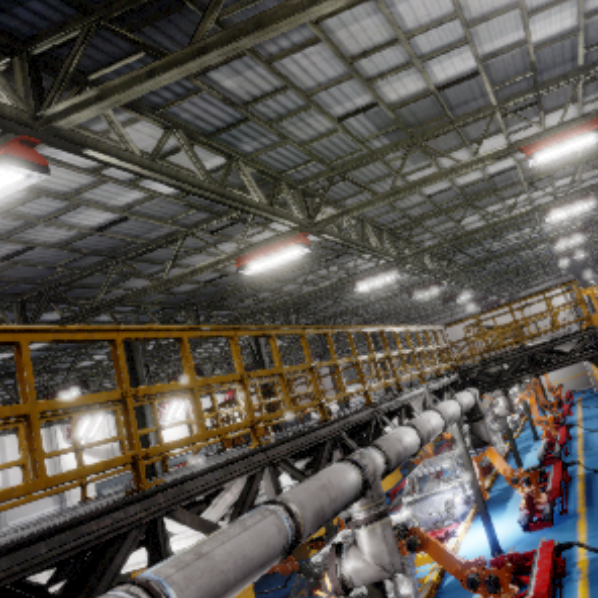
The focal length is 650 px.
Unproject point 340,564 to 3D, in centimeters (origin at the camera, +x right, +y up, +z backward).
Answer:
(61, -313, -872)

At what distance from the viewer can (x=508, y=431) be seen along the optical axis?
77.4ft

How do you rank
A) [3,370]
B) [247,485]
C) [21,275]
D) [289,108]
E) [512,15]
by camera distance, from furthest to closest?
[3,370] → [21,275] → [289,108] → [512,15] → [247,485]

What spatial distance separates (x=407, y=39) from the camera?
9.18 metres

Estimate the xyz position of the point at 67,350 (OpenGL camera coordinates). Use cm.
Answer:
(-808, -150, -2602)

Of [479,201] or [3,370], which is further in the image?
[3,370]

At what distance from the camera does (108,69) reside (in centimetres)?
833

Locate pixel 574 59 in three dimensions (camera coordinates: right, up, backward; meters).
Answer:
(5.47, 4.73, -11.52)

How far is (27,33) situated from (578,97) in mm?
11347

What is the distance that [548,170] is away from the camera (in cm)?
1930

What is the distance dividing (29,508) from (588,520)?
28494 millimetres

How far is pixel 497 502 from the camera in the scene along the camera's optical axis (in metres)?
21.5

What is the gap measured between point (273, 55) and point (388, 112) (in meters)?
3.45

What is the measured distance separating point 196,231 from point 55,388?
13.3 m

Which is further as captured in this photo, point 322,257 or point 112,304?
point 322,257

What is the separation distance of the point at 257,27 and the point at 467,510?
53.3 feet

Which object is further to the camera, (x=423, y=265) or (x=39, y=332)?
(x=423, y=265)

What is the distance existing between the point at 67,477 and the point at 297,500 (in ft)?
7.90

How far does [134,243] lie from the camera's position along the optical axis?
15.6 meters

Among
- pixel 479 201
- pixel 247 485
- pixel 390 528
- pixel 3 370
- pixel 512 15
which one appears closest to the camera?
pixel 247 485

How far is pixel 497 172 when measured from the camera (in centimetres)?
1814

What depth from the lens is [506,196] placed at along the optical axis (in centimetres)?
2148

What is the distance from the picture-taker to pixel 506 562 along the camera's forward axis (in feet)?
36.6
